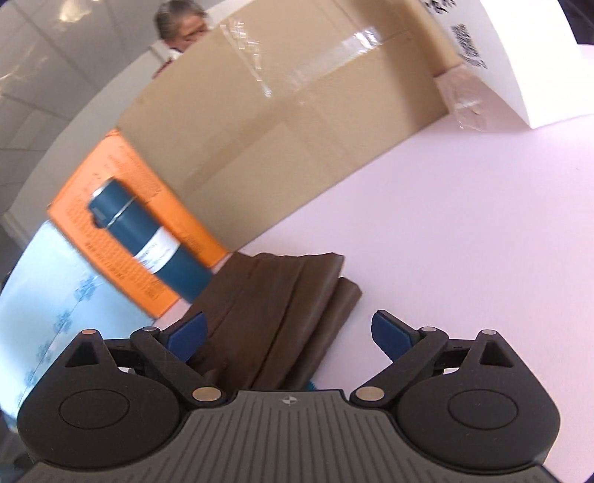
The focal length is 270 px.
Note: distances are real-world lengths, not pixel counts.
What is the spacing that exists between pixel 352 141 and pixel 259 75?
15.3 centimetres

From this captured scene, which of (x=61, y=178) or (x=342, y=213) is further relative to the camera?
(x=61, y=178)

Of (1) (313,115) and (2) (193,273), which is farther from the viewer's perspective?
(2) (193,273)

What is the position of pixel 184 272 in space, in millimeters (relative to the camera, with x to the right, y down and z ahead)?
(-150, 37, 386)

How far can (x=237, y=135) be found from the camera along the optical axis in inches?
13.44

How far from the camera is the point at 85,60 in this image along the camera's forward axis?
1.892 meters

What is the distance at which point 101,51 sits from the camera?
2.020 m

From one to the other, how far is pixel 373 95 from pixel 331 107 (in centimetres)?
6.1

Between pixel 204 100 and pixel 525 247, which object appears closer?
pixel 525 247

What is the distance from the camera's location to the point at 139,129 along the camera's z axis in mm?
329

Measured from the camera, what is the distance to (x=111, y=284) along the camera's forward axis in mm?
415

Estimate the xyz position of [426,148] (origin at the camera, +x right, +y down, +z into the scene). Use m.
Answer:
(0.177, -0.125, 0.303)

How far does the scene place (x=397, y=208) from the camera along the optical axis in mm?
262

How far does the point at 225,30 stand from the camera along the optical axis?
26.7cm

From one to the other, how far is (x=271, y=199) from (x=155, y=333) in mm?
319

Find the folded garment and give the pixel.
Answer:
(274, 320)

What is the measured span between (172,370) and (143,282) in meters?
0.432

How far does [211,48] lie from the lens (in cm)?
27.9
